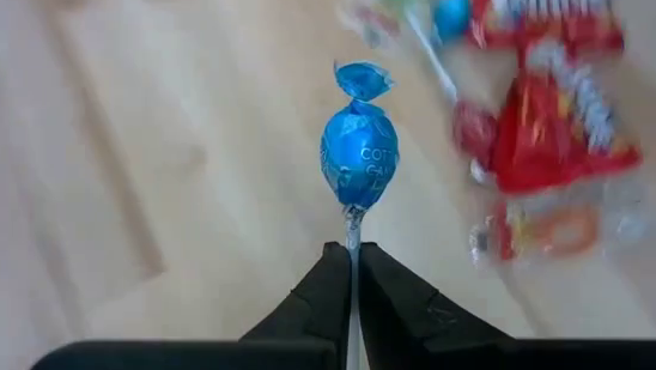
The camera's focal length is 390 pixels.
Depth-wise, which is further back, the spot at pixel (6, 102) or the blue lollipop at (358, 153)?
spot at pixel (6, 102)
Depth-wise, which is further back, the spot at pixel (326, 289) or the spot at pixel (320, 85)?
spot at pixel (320, 85)
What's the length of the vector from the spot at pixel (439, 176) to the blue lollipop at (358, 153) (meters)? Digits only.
0.092
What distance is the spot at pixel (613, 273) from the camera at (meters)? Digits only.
0.172
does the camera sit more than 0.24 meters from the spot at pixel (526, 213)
No.
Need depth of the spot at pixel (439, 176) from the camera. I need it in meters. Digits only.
0.184
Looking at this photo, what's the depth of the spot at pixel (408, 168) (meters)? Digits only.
0.185
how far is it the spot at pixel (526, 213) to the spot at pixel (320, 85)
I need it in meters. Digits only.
0.114
